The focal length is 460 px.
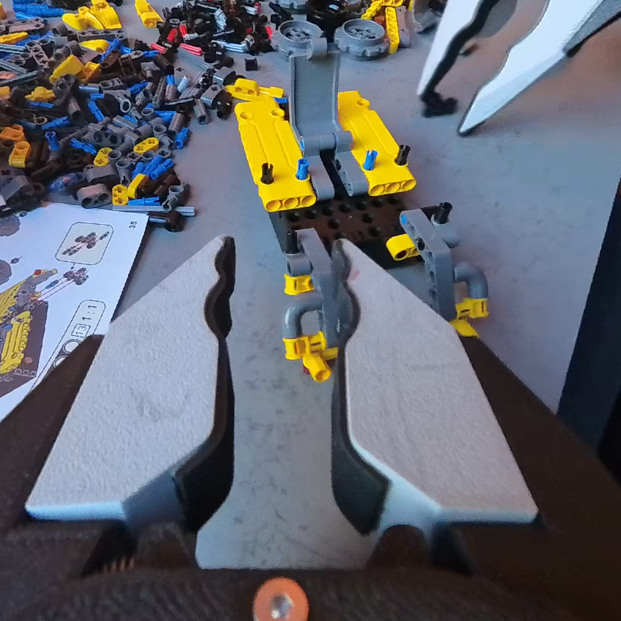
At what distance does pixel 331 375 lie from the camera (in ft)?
0.624

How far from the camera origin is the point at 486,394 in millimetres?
84

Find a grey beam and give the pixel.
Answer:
(325,302)

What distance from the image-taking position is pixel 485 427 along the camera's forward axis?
0.255 ft

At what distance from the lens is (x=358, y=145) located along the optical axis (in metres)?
0.219

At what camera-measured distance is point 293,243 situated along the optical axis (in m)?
0.185

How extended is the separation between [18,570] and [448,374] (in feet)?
0.234

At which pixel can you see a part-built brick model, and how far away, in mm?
[321, 147], 211 mm

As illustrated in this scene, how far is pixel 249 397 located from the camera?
18.2 centimetres

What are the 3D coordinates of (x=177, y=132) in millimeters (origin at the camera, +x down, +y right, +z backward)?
(-102, -76, -254)

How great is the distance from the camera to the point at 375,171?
21.0 cm

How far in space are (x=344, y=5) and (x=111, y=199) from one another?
23.3cm

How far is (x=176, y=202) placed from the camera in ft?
0.737

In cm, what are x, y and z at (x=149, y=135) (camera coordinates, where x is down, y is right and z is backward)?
(-10.0, -9.1, -25.2)

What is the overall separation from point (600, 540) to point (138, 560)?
5.9cm
